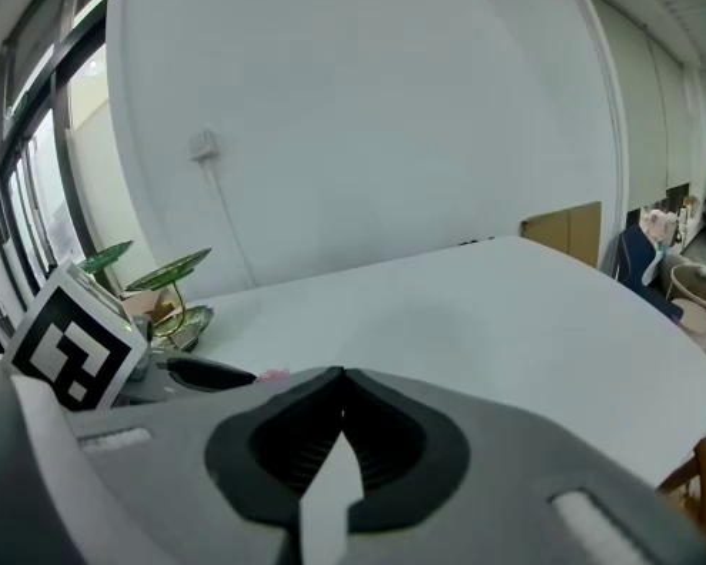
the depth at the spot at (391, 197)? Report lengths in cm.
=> 64.7
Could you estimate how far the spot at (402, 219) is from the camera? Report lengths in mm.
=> 678
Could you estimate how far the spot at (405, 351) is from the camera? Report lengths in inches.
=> 11.6
